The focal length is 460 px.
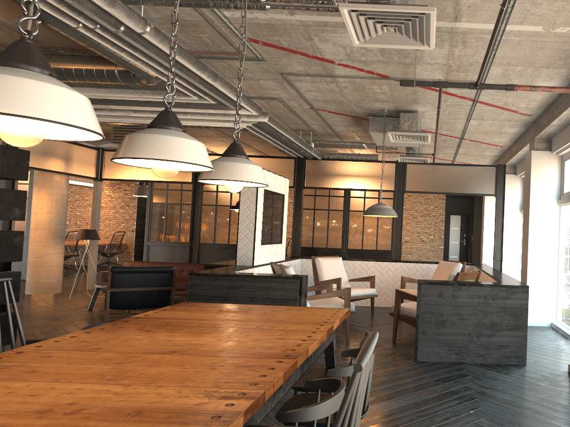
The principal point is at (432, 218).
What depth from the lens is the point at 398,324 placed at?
6707 mm

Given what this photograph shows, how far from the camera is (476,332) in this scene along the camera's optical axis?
4.81 m

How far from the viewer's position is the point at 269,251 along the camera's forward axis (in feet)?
21.5

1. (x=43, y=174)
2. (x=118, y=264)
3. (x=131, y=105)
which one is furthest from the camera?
(x=118, y=264)

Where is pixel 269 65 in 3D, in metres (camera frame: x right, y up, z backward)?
(-1.79, 1.67, -5.08)

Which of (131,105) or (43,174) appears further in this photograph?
(43,174)

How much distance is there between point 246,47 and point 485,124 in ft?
12.6

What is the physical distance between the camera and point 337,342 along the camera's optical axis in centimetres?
546

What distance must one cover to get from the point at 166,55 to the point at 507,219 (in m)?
7.21

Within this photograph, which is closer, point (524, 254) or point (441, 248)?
point (524, 254)

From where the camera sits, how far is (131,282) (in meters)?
5.68

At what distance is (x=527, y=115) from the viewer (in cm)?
673

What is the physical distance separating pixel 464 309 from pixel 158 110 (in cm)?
439

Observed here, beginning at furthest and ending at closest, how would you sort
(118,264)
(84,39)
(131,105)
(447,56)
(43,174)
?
(118,264) → (43,174) → (131,105) → (447,56) → (84,39)

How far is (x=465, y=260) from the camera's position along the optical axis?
1631 centimetres

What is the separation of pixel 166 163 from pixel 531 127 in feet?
20.6

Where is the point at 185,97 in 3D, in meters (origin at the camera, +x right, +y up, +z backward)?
(-2.72, 1.33, -5.11)

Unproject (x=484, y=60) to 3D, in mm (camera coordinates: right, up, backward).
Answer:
(426, 1286, -3781)

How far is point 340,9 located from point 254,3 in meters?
0.75

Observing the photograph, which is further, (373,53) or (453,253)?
(453,253)

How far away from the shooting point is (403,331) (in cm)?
623

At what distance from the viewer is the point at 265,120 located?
5.97 m

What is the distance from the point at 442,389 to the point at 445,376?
360 millimetres
